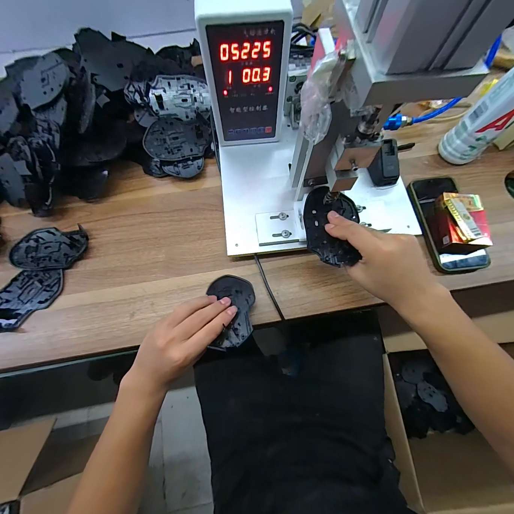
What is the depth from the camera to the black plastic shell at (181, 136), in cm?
41.4
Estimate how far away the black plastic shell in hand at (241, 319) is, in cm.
32.1
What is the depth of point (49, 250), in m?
0.360
